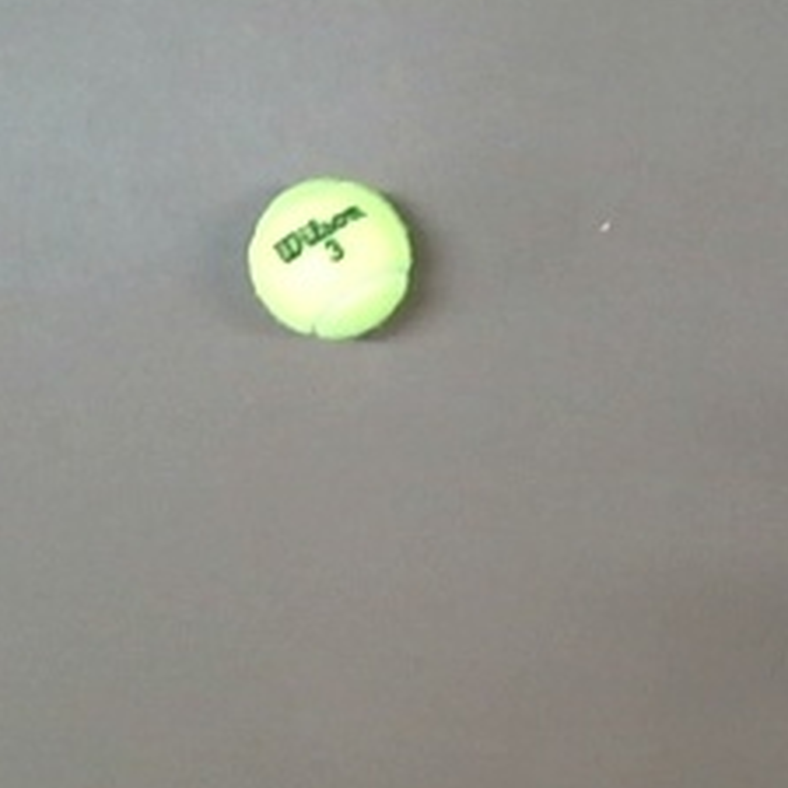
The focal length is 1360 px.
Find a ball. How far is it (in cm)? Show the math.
Position in the image: (330, 253)
Edge pixels: (250, 259), (411, 259)
Apparent span = 411 - 250 = 161 px
Actual span: about 6.8 cm
Depth = focal length * actual span / apparent span = 1360 * 6.8 / 161 = 57.4 cm
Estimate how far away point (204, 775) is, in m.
0.660
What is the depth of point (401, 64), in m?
0.615
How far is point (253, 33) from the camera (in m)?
0.613
